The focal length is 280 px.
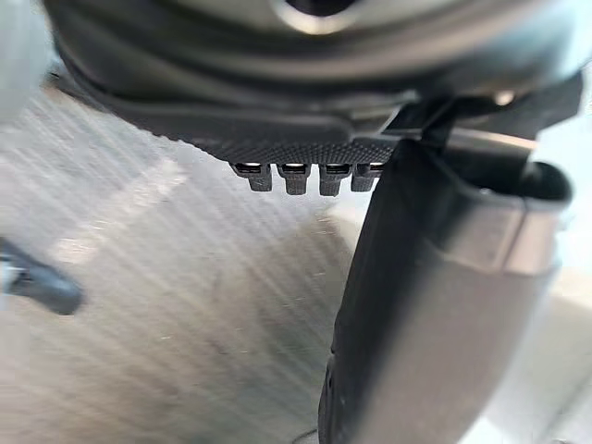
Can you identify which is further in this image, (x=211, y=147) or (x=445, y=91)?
(x=211, y=147)

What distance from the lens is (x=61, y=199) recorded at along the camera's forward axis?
0.48 meters

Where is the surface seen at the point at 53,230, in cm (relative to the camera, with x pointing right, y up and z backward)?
(-45.5, 0.9, -48.5)

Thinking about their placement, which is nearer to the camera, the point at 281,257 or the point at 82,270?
the point at 82,270

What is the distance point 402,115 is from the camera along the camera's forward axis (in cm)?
5.1

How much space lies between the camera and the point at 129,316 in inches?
22.91

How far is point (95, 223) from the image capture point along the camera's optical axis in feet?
1.68

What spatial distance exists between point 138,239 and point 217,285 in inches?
7.70

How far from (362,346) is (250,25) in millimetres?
63

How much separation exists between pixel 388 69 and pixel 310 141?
0.077 ft

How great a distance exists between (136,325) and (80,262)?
173 millimetres

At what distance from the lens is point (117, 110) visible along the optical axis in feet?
0.17

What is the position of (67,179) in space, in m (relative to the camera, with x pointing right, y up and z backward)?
(-0.420, 0.097, -0.474)

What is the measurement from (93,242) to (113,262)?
0.05 meters

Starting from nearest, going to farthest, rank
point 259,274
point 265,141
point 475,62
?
1. point 475,62
2. point 265,141
3. point 259,274

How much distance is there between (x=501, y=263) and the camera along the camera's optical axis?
0.04 m

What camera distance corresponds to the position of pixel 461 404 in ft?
0.18

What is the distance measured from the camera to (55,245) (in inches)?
19.35

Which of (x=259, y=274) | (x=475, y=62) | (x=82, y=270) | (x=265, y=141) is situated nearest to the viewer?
(x=475, y=62)

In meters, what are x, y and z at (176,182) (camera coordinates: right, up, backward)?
(-0.266, 0.106, -0.551)

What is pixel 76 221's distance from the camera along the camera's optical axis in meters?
0.50

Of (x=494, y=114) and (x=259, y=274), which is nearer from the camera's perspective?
(x=494, y=114)

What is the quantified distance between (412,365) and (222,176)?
590mm
